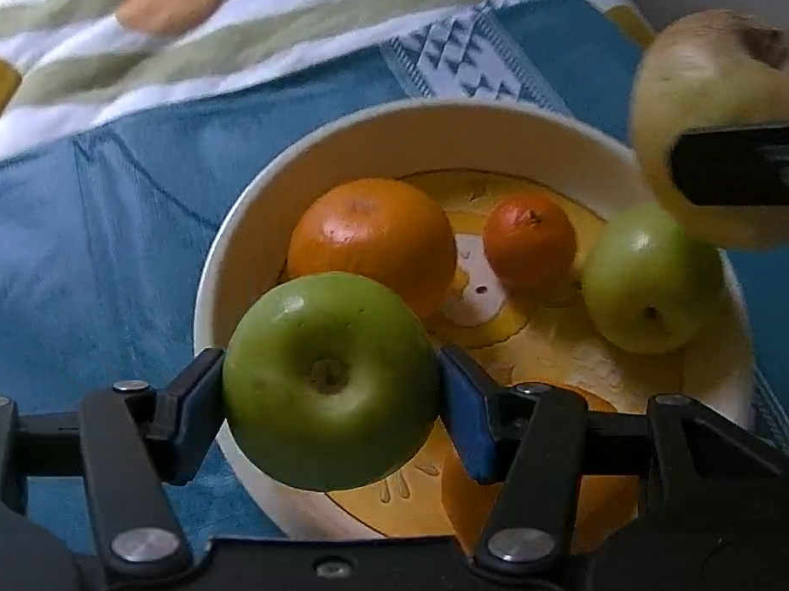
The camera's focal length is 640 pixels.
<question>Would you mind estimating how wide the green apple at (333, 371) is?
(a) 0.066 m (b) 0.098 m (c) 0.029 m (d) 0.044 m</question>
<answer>(d) 0.044 m</answer>
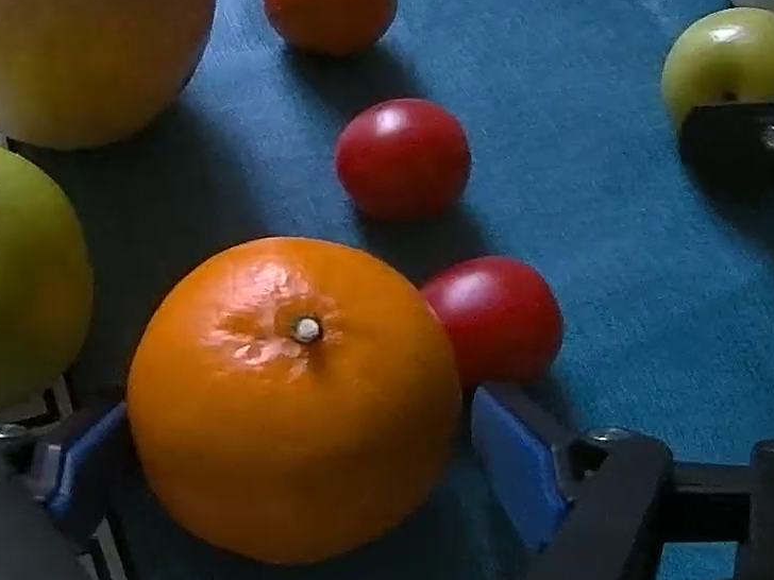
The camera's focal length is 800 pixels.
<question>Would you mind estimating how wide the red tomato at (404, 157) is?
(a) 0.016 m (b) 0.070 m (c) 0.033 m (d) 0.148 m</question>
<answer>(c) 0.033 m</answer>
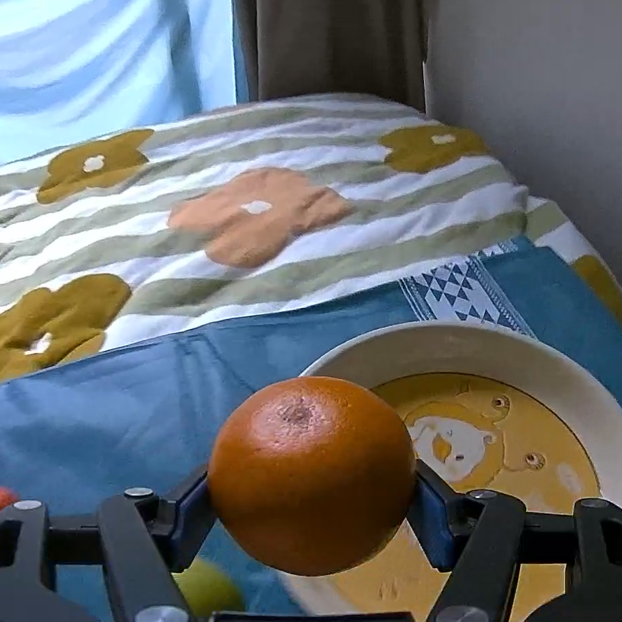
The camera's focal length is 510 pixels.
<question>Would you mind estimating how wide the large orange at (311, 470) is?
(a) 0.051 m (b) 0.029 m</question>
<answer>(a) 0.051 m</answer>
